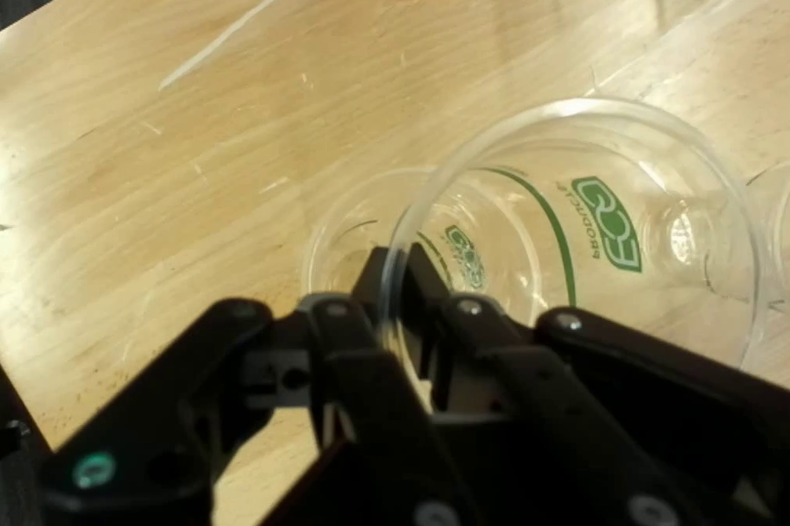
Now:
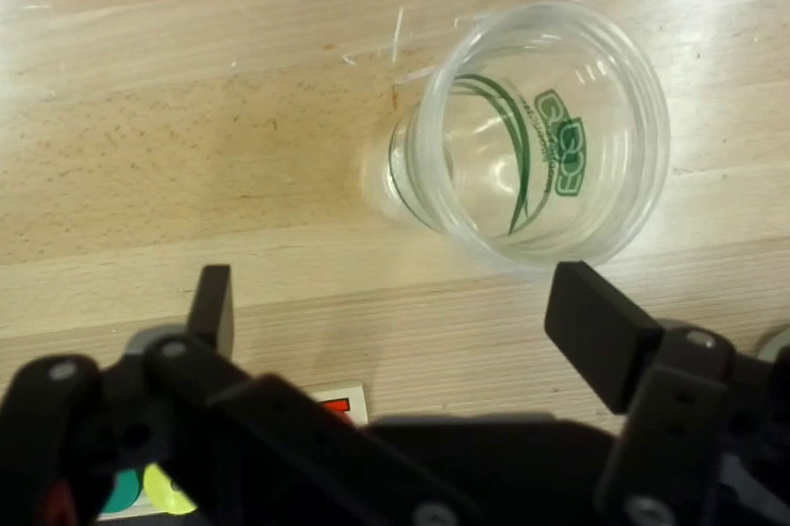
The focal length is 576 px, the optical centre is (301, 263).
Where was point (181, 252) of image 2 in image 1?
hidden
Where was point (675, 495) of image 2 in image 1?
on the gripper
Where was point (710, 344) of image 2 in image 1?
on the gripper
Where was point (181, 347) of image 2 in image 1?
on the gripper
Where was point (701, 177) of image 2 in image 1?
out of view
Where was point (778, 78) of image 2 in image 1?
out of view
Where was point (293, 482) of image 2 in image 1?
on the gripper
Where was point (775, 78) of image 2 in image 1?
out of view
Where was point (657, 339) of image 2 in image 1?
on the gripper
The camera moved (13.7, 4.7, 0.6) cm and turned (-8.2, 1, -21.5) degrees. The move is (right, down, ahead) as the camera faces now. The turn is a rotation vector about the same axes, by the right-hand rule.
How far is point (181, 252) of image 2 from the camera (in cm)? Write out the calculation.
Same point in image 1: hidden, so can't triangulate
Depth by eye: about 31.6 cm
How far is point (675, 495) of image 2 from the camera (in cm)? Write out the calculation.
Same point in image 1: it moves with the camera, so can't triangulate
Depth by eye: about 6.9 cm
